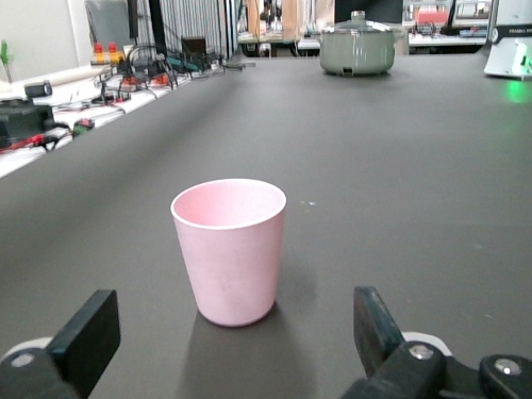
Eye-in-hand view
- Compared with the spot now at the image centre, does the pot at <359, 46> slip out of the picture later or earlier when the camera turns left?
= earlier
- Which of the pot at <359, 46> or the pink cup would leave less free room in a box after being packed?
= the pot
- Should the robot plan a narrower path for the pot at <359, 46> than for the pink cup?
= no
